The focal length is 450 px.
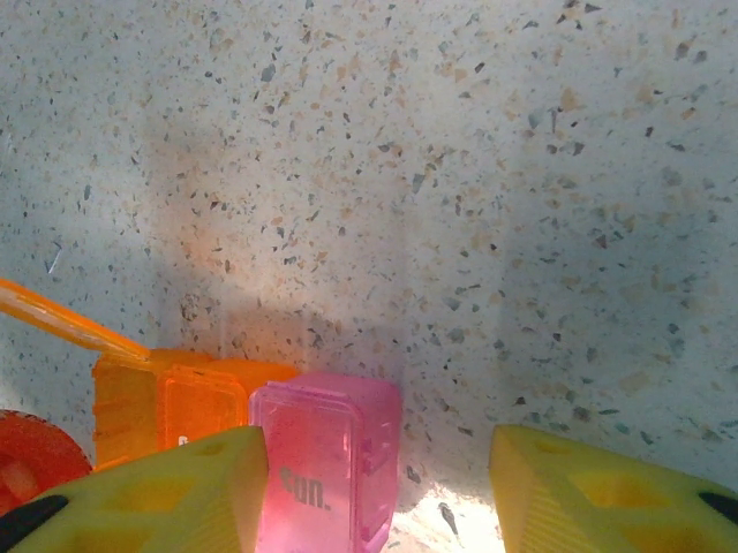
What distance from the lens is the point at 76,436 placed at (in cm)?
16.6

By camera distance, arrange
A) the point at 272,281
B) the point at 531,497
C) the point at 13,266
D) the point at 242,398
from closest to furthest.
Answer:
1. the point at 531,497
2. the point at 242,398
3. the point at 272,281
4. the point at 13,266

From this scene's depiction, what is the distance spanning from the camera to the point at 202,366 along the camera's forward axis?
10.9cm

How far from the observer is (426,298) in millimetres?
103

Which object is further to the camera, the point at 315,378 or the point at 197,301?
the point at 197,301

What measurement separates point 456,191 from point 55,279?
15.6 centimetres

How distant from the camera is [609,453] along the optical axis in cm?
7.5

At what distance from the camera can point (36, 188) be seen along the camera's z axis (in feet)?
0.570

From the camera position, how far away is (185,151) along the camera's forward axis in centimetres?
13.7

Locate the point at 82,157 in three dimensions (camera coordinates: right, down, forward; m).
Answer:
(-0.103, -0.044, 0.160)

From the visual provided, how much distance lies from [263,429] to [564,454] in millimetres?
59

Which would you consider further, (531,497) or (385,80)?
(385,80)

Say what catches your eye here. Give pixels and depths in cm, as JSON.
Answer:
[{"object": "containers", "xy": [329, 461], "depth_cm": 9.1}]

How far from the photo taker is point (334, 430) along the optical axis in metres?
0.090

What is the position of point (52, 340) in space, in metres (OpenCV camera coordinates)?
(-0.122, 0.023, 0.171)

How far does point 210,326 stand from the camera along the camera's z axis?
0.439 feet

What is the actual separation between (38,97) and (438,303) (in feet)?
0.579

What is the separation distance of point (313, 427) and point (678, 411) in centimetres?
6.9
